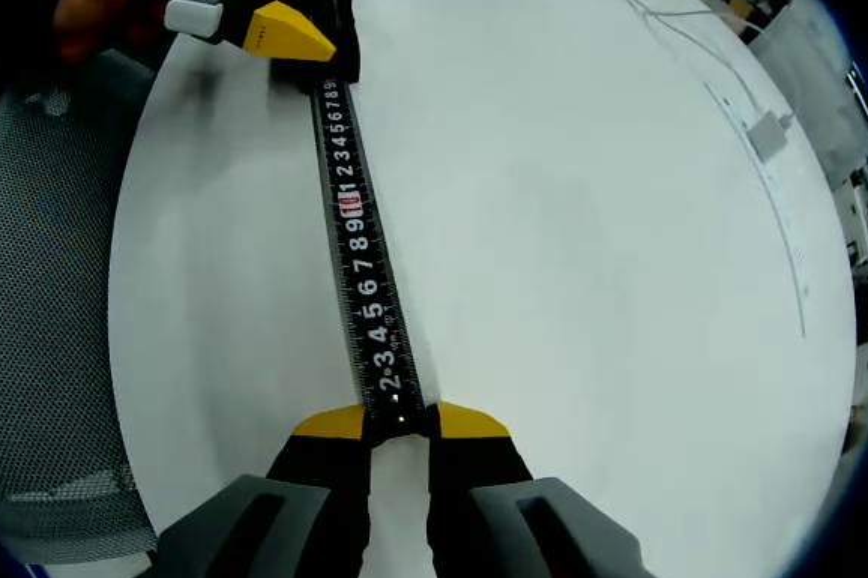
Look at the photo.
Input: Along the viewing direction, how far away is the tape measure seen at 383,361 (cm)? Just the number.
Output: 11
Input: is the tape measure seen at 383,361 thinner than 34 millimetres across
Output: Yes.
